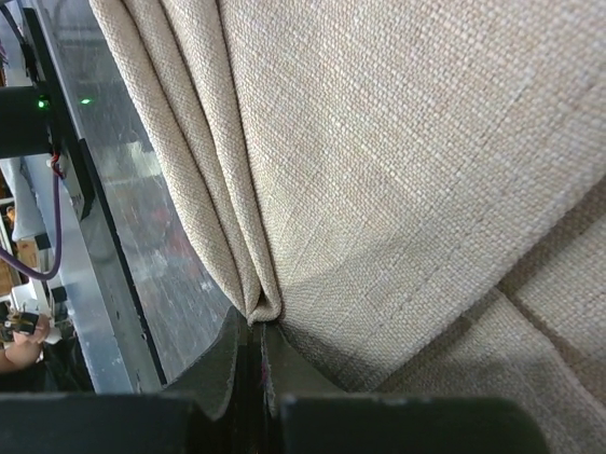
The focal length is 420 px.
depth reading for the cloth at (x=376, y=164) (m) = 0.085
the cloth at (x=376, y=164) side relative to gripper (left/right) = right
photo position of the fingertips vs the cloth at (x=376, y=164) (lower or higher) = lower
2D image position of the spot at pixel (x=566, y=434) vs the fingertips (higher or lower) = lower
